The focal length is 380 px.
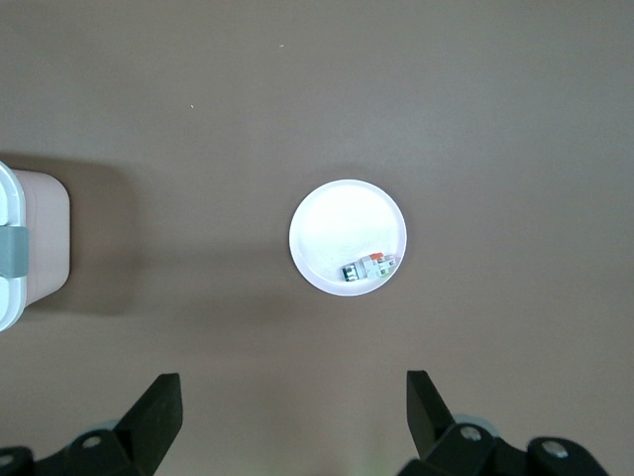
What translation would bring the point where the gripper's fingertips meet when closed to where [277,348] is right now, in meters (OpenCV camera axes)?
(-0.060, 0.125, 0.487)

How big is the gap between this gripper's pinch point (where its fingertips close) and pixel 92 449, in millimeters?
80

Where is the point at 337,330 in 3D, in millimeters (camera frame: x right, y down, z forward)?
(30, 153, 644)

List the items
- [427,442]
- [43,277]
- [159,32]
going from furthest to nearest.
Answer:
[159,32], [43,277], [427,442]

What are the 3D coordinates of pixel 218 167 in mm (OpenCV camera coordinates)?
(-161, -116, 612)

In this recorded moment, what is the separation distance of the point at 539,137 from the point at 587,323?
1.050 feet

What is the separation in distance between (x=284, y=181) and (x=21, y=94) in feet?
1.442

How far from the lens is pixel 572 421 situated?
2.157ft

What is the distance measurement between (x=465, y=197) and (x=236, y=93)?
1.301 feet

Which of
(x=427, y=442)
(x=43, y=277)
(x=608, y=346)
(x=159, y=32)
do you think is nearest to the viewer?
(x=427, y=442)

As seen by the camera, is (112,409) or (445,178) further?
(112,409)

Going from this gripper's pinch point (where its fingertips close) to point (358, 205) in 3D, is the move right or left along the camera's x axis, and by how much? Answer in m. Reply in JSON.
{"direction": "right", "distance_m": 0.072}

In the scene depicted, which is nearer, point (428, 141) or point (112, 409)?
point (428, 141)

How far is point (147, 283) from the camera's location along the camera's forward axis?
2.100 feet

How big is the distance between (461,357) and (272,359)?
31.9 cm

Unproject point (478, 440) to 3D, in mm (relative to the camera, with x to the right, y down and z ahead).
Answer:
(42, 53, 100)

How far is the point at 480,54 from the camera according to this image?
1.906ft

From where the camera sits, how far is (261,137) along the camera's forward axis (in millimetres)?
605

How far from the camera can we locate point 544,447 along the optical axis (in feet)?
0.315

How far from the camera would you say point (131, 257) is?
0.635m

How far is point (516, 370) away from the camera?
0.647 metres

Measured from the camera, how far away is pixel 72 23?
1.926ft

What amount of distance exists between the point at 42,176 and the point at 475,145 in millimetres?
669

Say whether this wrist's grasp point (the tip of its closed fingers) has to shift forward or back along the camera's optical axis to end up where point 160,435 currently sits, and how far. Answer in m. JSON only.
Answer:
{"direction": "back", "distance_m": 0.032}

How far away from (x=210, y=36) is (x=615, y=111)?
0.636 metres

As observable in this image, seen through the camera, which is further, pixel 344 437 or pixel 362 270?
pixel 344 437

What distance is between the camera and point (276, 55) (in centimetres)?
58.7
